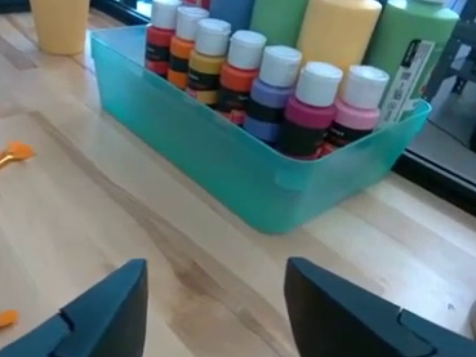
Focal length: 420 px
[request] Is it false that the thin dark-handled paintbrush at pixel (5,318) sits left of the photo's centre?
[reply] no
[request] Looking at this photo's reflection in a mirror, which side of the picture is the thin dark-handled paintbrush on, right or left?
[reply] right
